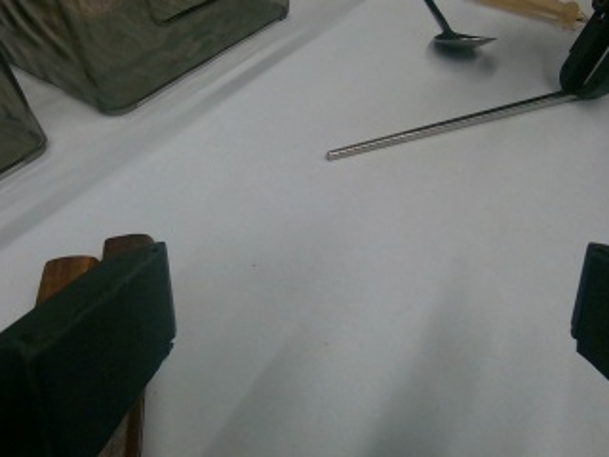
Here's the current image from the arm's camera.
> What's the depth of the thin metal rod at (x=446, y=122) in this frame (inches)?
I'd say 8.4 in.
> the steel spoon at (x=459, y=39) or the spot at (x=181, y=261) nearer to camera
The spot at (x=181, y=261) is nearer.
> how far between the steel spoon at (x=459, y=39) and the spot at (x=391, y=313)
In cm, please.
Somewhere around 19.5 cm.
